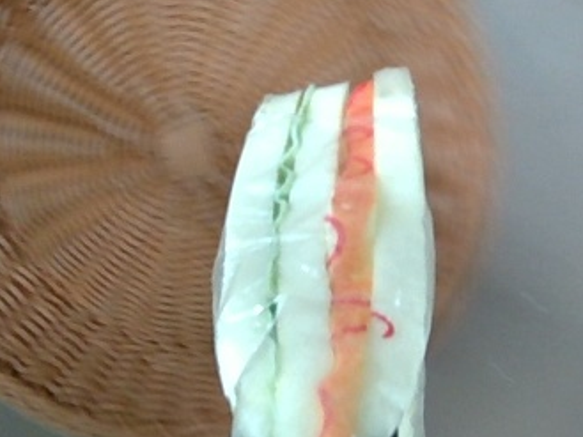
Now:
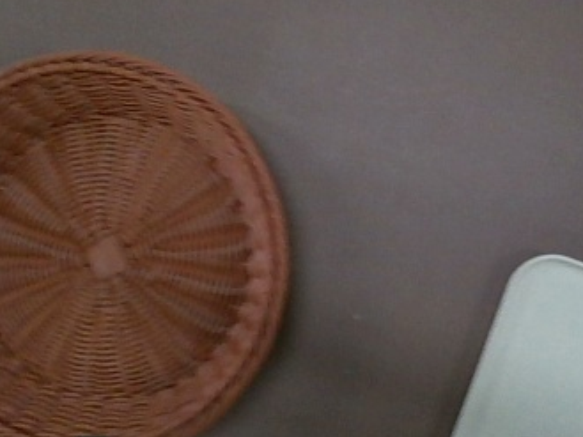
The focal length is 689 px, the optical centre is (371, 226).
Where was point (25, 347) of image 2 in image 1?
[45, 255]
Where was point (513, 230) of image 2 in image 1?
out of view
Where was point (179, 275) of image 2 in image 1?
hidden
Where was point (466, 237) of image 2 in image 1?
out of view
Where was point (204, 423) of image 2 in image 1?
hidden
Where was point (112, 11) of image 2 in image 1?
out of view
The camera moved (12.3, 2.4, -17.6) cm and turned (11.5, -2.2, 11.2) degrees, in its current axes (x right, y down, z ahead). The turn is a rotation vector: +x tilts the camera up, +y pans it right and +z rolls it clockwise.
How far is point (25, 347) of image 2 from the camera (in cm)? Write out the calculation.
Match in image 1: (45, 255)
Lens distortion: small
Without the rotation = (45, 255) rotated by (-11.5, 2.2, -11.2) degrees = (91, 457)
Disparity in y = 457 − 347 = 110 px
Pixels from centre = 457 − 226 = 231 px
Depth = (focal length × move down − pixels from centre × move ahead) ÷ disparity = (689 × 2.4 − 231 × (-17.6)) ÷ 110 = (1653.6 − (-4065.6)) ÷ 110 = 5719.2 ÷ 110 = 52.0 cm
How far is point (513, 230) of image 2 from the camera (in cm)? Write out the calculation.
Match in image 1: out of view, so can't triangulate
Depth by eye ≈ 51.7 cm
